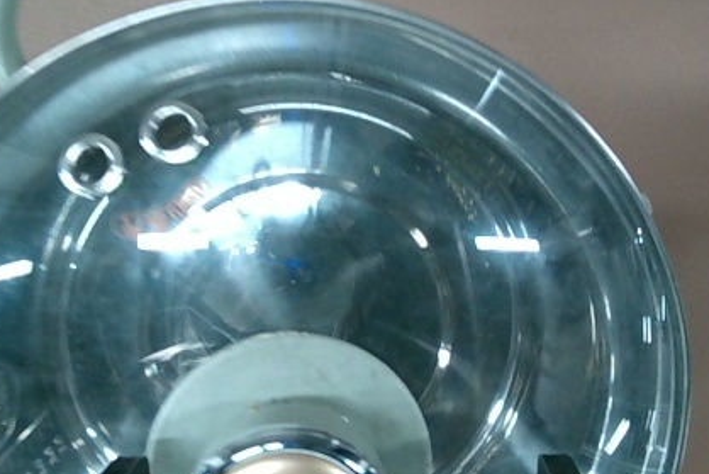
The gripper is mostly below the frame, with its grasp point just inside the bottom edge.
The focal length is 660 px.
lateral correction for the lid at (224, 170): Left: 52 millimeters
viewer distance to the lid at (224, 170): 252 millimeters
